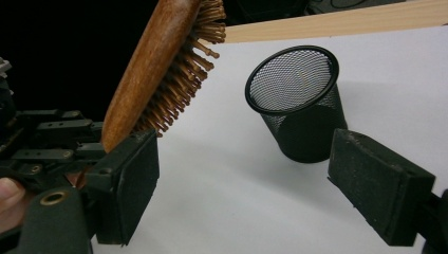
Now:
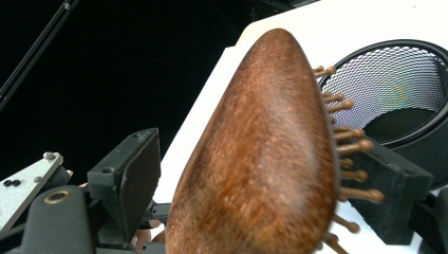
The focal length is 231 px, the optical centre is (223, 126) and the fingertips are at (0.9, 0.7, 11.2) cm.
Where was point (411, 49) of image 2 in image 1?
[315, 52]
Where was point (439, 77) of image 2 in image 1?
[329, 73]
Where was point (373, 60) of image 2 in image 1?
[291, 57]
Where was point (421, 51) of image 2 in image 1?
[320, 54]
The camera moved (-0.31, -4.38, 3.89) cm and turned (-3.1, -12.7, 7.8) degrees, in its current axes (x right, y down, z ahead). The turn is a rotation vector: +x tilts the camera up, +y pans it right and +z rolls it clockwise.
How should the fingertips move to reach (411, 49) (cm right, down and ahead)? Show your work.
Match in image 1: (315, 52)
Lens distortion: small
With the camera's turn undone = (315, 52) rotated by (3.1, 12.7, -7.8) degrees = (370, 10)
Parallax in x = 370 − 411 = -41 px
Pixels from centre = 370 − 223 = 147 px
Depth = (focal length × move right − pixels from centre × move ahead) ÷ parallax = (231 × (-0.31) − 147 × 3.89) ÷ (-41) = (-71.61 − 571.83) ÷ (-41) = -643.44 ÷ (-41) = 15.7 cm
Right of the camera = (x − centre x) × depth ÷ focal length = (411 − 223) × 15.7 ÷ 231 = 12.8 cm
Down from the camera = (y − centre y) × depth ÷ focal length = (49 − 126) × 15.7 ÷ 231 = -5.2 cm
From the fingertips = (right, down, depth) − fingertips = (12.8, -5.2, 15.7) − (0.9, 0.7, 11.2) = (11.9, -5.9, 4.5) cm
Is that point where the fingertips would close? no
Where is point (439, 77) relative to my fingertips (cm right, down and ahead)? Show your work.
Match in image 1: (329, 73)
Lens distortion: small
With the camera's turn undone = (329, 73) rotated by (3.1, 12.7, -7.8) degrees = (391, 31)
Parallax in x = 391 − 439 = -48 px
Pixels from centre = 391 − 223 = 168 px
Depth = (focal length × move right − pixels from centre × move ahead) ÷ parallax = (231 × (-0.31) − 168 × 3.89) ÷ (-48) = (-71.61 − 653.52) ÷ (-48) = -725.13 ÷ (-48) = 15.1 cm
Right of the camera = (x − centre x) × depth ÷ focal length = (439 − 223) × 15.1 ÷ 231 = 14.1 cm
Down from the camera = (y − centre y) × depth ÷ focal length = (77 − 126) × 15.1 ÷ 231 = -3.2 cm
From the fingertips = (right, down, depth) − fingertips = (14.1, -3.2, 15.1) − (0.9, 0.7, 11.2) = (13.2, -3.9, 3.9) cm
Is that point where the fingertips would close? no
